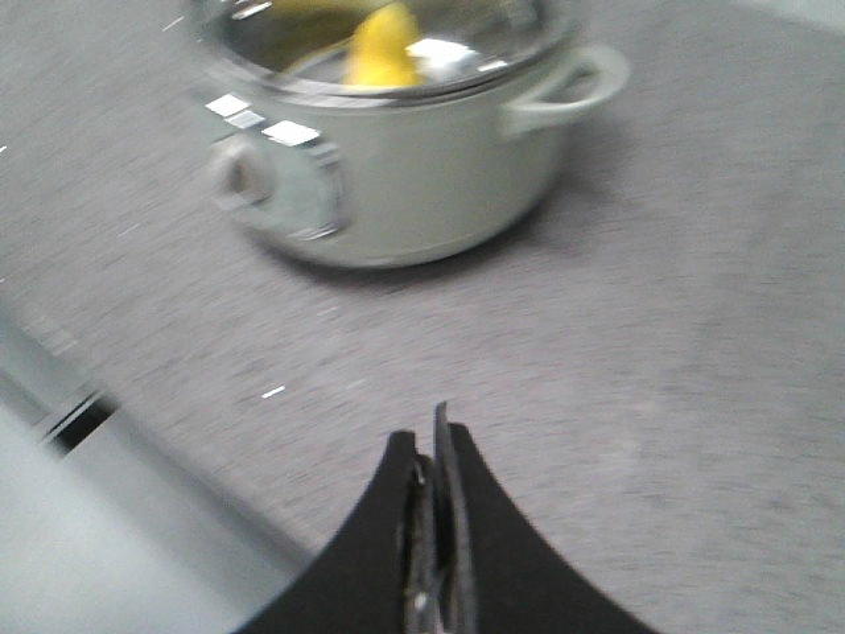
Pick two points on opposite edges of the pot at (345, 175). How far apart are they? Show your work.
Real size ≈ 20.0 cm
Edges: (211, 133), (557, 133)
Size in pixels = 557 − 211 = 346 px
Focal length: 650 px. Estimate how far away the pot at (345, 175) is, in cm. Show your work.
Depth = focal length × real size / size in pixels = 650 × 20.0 / 346 = 37.6 cm
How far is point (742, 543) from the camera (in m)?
0.32
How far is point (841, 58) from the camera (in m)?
0.59
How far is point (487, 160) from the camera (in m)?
0.36
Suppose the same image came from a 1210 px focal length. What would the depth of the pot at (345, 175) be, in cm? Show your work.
Depth = focal length × real size / size in pixels = 1210 × 20.0 / 346 = 69.9 cm
